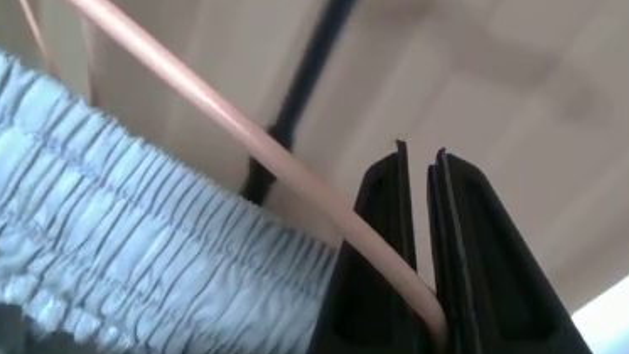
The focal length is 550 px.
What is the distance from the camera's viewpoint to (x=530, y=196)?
0.826 metres

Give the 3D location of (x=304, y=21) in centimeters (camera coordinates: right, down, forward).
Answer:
(-0.9, -17.6, 63.2)

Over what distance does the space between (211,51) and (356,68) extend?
174 millimetres

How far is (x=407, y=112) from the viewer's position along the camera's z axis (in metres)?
0.729

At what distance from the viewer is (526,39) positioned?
24.80 inches

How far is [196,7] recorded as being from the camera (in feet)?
2.090

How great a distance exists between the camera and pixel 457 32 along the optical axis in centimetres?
63.2

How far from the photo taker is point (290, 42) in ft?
2.150

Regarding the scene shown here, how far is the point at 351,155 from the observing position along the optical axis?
2.606 ft

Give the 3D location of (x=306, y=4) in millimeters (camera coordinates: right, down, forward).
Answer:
(-7, -190, 615)

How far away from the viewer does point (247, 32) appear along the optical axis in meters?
0.652

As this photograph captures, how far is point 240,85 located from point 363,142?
0.186 metres

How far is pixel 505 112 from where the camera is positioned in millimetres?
715

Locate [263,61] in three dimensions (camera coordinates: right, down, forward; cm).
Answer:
(-5.8, -14.0, 68.2)
